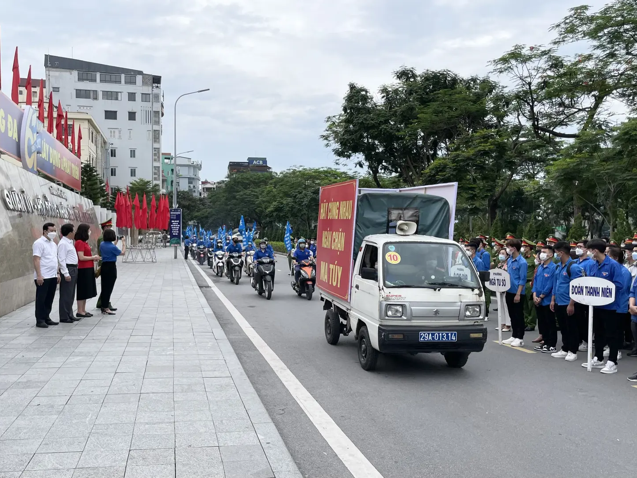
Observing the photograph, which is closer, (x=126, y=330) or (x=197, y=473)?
(x=197, y=473)

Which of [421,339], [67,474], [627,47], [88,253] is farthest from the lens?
[627,47]

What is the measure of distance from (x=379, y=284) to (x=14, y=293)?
27.4ft

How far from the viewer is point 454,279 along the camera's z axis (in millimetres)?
7785

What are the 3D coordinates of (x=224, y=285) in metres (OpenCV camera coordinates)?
(-3.37, 1.67, 21.79)

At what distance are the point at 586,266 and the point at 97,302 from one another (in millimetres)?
9928

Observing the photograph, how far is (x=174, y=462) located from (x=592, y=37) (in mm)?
21087

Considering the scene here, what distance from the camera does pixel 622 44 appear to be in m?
20.0

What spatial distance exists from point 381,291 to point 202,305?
789 centimetres

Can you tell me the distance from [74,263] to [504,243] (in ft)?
33.6

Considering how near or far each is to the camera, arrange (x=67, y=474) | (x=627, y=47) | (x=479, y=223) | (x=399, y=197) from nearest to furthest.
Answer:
(x=67, y=474) < (x=399, y=197) < (x=627, y=47) < (x=479, y=223)

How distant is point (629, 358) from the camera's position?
9.03 metres

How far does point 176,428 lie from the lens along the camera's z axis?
200 inches

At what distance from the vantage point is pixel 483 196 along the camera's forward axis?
28.1 meters

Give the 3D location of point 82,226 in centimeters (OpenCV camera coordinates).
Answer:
(-445, -23, 1137)

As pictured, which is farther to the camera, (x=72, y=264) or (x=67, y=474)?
(x=72, y=264)

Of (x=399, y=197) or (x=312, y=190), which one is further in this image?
(x=312, y=190)

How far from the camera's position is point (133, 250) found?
46.8 metres

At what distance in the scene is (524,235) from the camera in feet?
87.4

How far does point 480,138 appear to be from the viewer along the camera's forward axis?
27.2 meters

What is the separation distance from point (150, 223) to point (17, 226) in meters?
28.7

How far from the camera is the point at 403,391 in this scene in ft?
22.4

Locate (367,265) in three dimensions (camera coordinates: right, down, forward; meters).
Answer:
(0.68, 0.36, 8.36)
